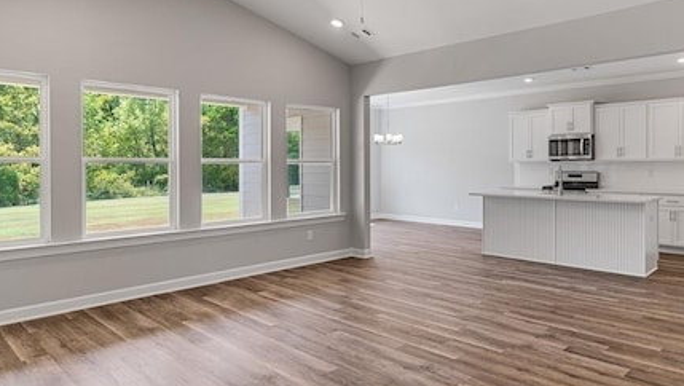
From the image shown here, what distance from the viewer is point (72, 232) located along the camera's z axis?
191 inches

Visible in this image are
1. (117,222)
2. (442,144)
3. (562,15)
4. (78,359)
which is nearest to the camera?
(78,359)

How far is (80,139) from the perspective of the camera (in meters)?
4.85

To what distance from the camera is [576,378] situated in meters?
2.79

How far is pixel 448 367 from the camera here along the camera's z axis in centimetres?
308

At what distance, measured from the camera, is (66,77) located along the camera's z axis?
474 cm

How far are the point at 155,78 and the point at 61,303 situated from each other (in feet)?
7.77

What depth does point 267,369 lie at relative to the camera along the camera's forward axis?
10.7 ft

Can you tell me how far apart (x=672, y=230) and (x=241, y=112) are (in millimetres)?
6427

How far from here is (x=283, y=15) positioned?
5.82 m

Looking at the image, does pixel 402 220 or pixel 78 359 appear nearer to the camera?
pixel 78 359

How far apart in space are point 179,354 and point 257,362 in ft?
2.04

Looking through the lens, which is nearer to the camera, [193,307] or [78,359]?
[78,359]

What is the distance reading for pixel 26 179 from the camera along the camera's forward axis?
468cm

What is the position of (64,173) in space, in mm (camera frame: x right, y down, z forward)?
(-2556, -197, 4772)

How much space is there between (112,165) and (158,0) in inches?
70.6

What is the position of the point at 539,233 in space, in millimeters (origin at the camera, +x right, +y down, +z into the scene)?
(2714, 557, 6087)

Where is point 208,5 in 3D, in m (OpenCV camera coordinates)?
(-1.49, -2.15, 5.52)

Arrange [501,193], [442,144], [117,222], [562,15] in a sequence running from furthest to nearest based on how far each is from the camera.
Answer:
[442,144], [501,193], [117,222], [562,15]

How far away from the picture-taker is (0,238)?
4.60 m

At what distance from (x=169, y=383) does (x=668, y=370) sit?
3194 mm

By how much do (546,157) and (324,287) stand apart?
517 centimetres

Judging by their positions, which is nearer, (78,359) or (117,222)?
(78,359)
